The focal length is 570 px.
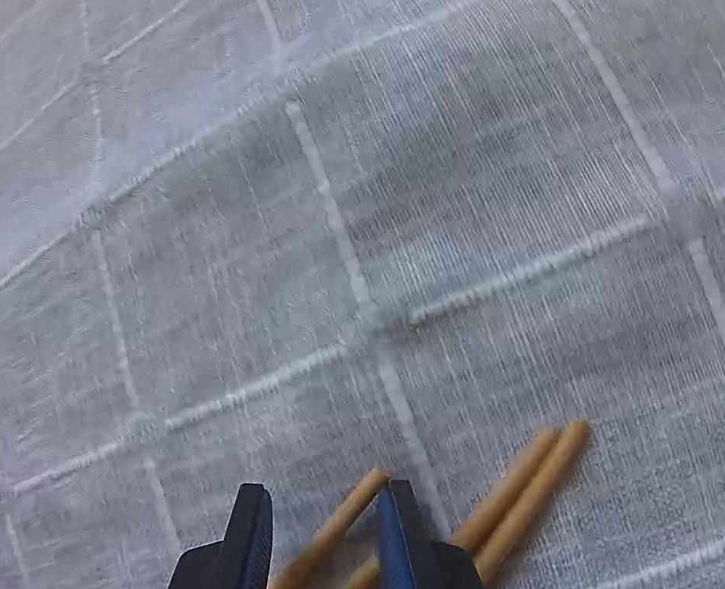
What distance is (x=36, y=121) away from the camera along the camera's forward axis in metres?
0.191

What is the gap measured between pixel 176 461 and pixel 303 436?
3.8 centimetres

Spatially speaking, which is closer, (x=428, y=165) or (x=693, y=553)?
(x=693, y=553)

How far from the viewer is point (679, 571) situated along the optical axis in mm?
98

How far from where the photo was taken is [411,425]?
123mm

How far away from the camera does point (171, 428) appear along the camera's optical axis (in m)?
0.142

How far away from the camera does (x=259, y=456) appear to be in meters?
0.132

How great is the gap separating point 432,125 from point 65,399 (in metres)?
0.130

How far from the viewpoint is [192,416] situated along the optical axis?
140 millimetres

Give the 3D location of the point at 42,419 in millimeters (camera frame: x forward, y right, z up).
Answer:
(159, -101, -38)

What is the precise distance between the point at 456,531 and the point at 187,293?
0.294 feet

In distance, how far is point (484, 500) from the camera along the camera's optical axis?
11.4cm

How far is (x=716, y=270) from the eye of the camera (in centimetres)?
10.6

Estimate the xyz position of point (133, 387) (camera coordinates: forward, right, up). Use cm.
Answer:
(14.8, -6.3, -2.5)

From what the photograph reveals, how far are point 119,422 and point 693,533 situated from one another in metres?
0.148

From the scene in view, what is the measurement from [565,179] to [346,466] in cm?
8.1

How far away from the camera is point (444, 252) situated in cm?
12.7

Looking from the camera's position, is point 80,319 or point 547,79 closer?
point 547,79

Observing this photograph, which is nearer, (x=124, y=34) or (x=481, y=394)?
(x=481, y=394)

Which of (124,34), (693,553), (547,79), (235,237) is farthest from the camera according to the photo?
(124,34)

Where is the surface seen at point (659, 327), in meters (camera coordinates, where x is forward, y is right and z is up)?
(0.109, 0.062, -0.006)

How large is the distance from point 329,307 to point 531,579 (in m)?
0.076

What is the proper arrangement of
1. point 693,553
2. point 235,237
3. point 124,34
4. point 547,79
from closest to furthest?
point 693,553, point 547,79, point 235,237, point 124,34
